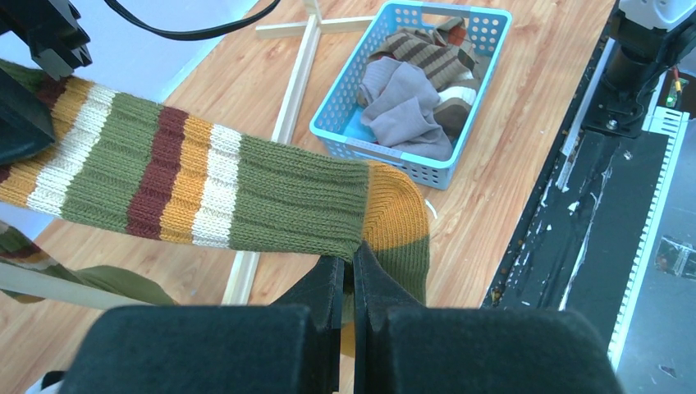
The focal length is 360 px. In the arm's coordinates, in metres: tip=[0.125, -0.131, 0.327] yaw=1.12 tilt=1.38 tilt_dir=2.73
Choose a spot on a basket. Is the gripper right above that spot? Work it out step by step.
Basket: at (433, 171)
Going straight down, the gripper lands at: (413, 342)
Error right in the picture ≈ 0.042 m
Error up in the picture ≈ 0.202 m
Picture right, in the arm's axes = (cos(yaw), sin(yaw)) = (cos(1.12), sin(1.12)) = (0.436, 0.900)
Picture up, in the arm's axes = (-sin(yaw), cos(yaw)) = (-0.900, 0.436)
Move = error right × picture right + error up × picture up = 0.042 × (0.436, 0.900) + 0.202 × (-0.900, 0.436) = (-0.163, 0.126) m
New position = tip + move = (0.125, -0.131) + (-0.163, 0.126) = (-0.038, -0.005) m
Distance to move = √((-0.163)² + 0.126²) = 0.206 m
Lined up (within 0.02 m)? 0.206 ≥ 0.02, so no
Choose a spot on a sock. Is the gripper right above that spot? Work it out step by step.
Sock: at (151, 174)
Going straight down, the gripper lands at: (413, 342)
Error right in the picture ≈ -0.076 m
Error up in the picture ≈ 0.021 m
Picture right, in the arm's axes = (cos(yaw), sin(yaw)) = (cos(1.12), sin(1.12)) = (0.436, 0.900)
Picture up, in the arm's axes = (-sin(yaw), cos(yaw)) = (-0.900, 0.436)
Move = error right × picture right + error up × picture up = -0.076 × (0.436, 0.900) + 0.021 × (-0.900, 0.436) = (-0.052, -0.059) m
New position = tip + move = (0.125, -0.131) + (-0.052, -0.059) = (0.073, -0.190) m
Distance to move = √((-0.052)² + (-0.059)²) = 0.079 m
Lined up (within 0.02 m)? 0.079 ≥ 0.02, so no
